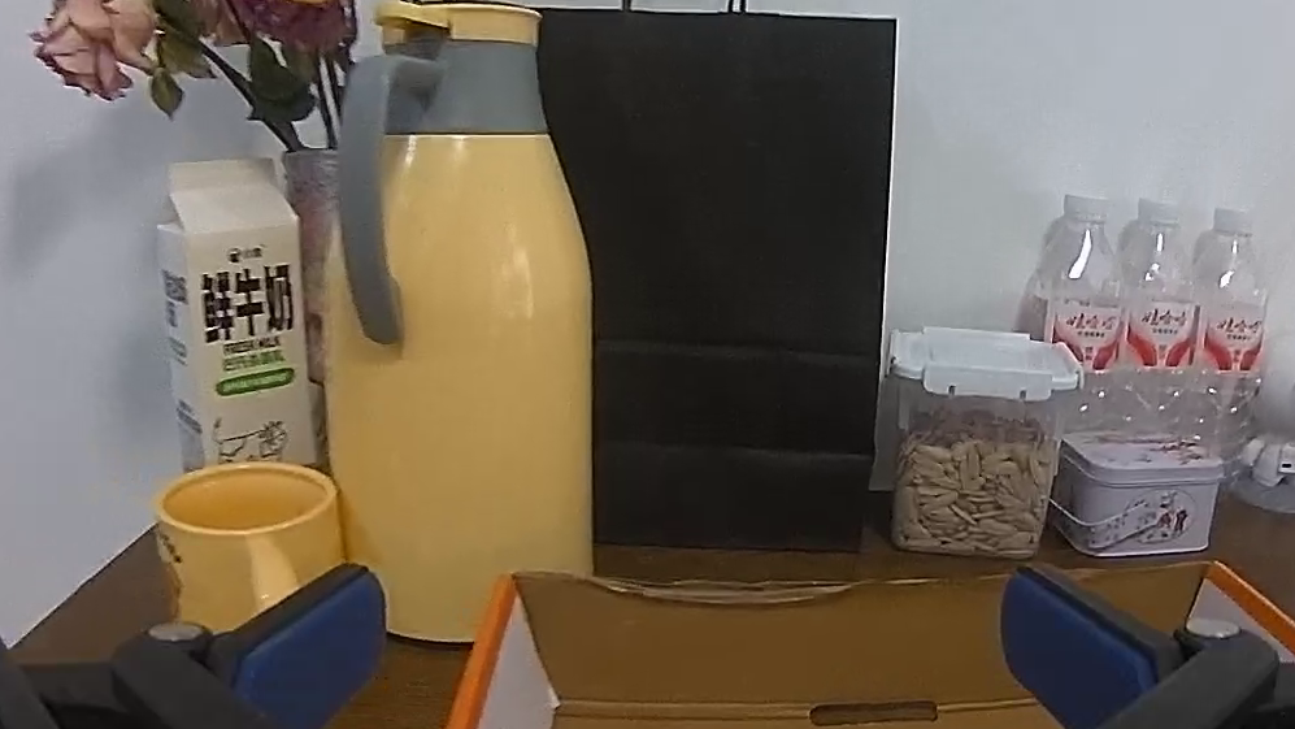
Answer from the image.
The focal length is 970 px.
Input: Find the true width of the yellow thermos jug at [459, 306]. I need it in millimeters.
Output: 131 millimeters.
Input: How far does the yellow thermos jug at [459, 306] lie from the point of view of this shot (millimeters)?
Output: 435 millimeters.
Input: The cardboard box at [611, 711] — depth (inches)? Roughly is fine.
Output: 16 inches.
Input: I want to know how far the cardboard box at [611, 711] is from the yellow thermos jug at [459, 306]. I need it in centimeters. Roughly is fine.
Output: 19 centimeters.
